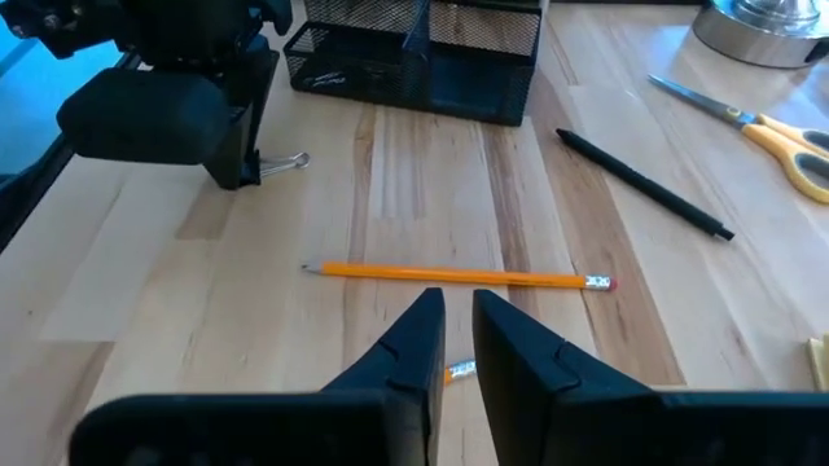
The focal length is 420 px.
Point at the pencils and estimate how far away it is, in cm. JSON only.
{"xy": [456, 273], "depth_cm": 25.4}
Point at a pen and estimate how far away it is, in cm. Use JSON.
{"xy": [644, 184], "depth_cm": 30.4}
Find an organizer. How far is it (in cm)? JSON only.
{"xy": [417, 55], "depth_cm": 32.8}
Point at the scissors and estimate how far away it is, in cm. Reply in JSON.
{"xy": [759, 126], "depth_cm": 34.5}
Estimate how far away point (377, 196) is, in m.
0.296
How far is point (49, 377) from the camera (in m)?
0.212
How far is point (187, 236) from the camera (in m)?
0.270
